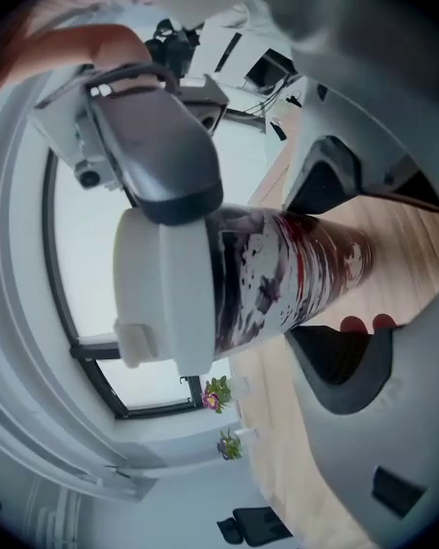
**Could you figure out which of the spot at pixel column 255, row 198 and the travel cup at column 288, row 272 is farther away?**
spot at pixel column 255, row 198

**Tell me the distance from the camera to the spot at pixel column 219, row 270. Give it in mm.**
53

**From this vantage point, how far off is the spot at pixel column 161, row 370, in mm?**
1069

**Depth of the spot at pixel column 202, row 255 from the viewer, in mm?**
50

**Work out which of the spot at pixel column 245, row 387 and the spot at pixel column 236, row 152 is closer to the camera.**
spot at pixel column 245, row 387

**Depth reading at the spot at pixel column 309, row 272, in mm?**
73

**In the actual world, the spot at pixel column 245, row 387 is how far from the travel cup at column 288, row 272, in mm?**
503

